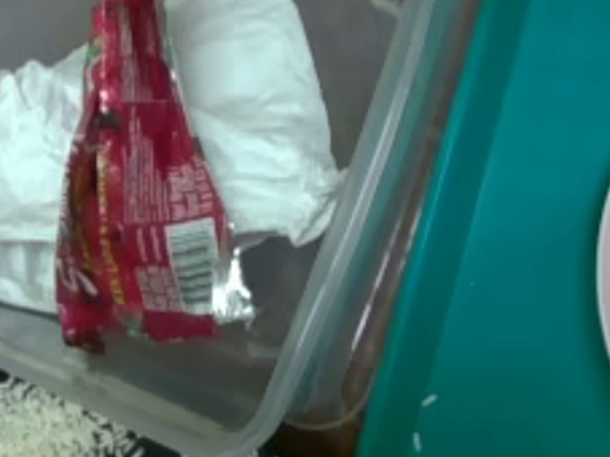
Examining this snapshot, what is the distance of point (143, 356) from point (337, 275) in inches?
3.55

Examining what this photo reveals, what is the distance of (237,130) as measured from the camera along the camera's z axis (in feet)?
1.033

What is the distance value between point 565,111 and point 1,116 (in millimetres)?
208

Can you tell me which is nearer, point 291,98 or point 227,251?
point 227,251

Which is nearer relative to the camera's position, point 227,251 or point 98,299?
point 98,299

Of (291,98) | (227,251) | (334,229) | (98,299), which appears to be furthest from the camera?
(291,98)

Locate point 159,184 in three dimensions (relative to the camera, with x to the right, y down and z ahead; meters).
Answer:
(-0.051, -0.016, 0.307)

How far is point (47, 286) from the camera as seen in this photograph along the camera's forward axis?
0.313 m

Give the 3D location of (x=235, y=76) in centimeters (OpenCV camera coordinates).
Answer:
(-2.7, -5.8, 33.0)

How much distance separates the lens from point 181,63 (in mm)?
334

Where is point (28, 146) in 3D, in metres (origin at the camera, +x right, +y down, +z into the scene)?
(-0.102, -0.030, 0.318)

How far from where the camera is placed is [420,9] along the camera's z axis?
233 mm

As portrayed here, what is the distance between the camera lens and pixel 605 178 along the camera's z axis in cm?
30.6

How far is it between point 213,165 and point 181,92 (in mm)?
28

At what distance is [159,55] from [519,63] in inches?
5.19

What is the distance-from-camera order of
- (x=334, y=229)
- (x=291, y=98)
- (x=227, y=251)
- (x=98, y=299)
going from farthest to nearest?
(x=291, y=98) → (x=227, y=251) → (x=98, y=299) → (x=334, y=229)

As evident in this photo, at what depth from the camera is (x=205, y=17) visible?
343mm

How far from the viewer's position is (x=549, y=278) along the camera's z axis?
0.308m

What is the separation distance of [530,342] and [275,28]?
149 millimetres

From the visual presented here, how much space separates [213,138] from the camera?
0.313 m

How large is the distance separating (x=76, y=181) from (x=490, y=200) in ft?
0.478

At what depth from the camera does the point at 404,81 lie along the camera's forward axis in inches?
9.16

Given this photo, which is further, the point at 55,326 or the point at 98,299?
the point at 55,326
